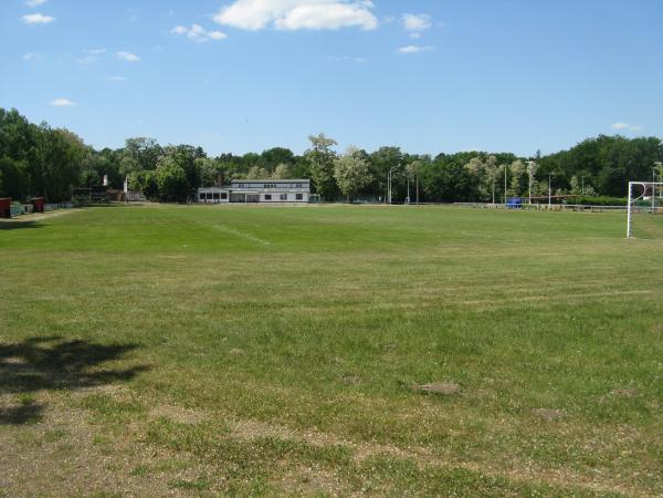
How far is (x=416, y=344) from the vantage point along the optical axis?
9203mm

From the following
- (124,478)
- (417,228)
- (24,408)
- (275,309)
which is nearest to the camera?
(124,478)

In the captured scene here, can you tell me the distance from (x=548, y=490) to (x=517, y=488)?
24 centimetres

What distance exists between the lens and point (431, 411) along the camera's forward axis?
6516 millimetres

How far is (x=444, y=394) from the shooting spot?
704 cm

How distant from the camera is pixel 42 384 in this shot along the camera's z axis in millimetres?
7402

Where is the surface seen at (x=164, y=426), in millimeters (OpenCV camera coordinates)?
(-1727, 1830, 6055)

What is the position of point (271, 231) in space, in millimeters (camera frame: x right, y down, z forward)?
(-4308, -1225, 41969)

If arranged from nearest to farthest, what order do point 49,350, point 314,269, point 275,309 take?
point 49,350
point 275,309
point 314,269

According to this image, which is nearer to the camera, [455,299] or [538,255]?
[455,299]

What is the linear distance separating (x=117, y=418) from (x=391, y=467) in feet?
9.90

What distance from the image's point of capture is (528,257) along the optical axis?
77.4ft

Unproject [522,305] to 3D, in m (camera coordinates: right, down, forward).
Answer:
(3.99, 1.19, 12.28)

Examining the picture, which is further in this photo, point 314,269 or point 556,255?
point 556,255

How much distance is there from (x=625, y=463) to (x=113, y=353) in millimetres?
6874

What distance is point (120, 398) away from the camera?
689 cm

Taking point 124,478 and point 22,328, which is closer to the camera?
point 124,478

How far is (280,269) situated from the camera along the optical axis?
19.6 metres

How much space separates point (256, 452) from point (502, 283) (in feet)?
37.3

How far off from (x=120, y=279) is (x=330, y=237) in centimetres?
2048

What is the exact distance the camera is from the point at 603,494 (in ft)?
15.3

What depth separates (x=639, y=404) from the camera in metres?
6.64

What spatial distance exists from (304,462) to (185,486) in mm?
1062
